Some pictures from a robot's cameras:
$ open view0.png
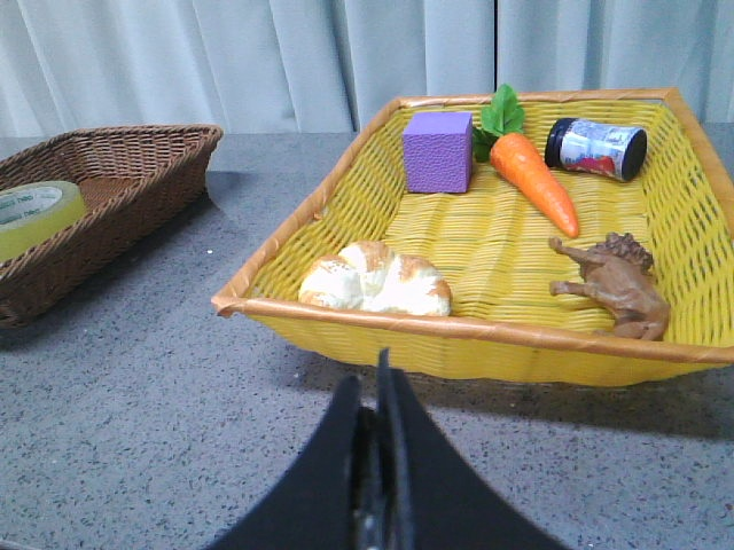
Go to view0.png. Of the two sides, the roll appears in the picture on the left.
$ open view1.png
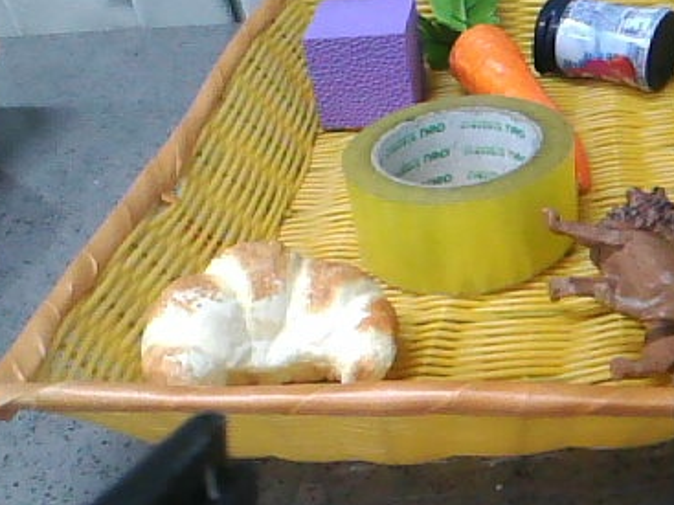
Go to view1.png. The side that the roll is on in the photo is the right.
